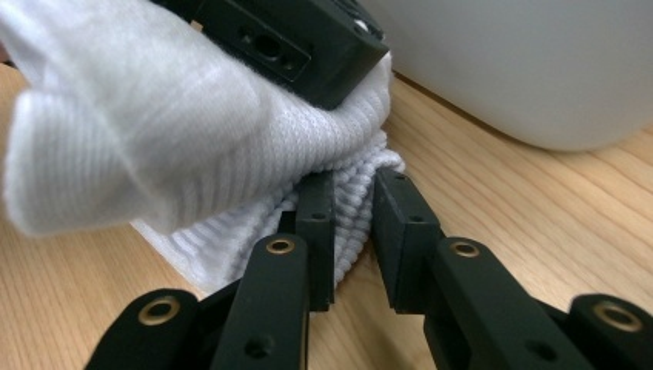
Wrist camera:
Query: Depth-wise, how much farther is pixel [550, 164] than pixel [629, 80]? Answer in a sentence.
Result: The distance from the camera to pixel [550, 164] exceeds that to pixel [629, 80] by 33 millimetres.
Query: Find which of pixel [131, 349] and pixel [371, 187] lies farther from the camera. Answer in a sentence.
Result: When pixel [131, 349] and pixel [371, 187] are compared by camera distance, the farther is pixel [371, 187].
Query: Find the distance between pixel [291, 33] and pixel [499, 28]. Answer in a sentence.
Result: Going straight from pixel [291, 33] to pixel [499, 28] covers 61 millimetres.
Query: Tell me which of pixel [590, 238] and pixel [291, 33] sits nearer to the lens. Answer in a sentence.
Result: Of pixel [590, 238] and pixel [291, 33], the one in front from the camera's view is pixel [291, 33].
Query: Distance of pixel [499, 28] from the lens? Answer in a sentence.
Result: The estimated depth of pixel [499, 28] from the camera is 91 millimetres.
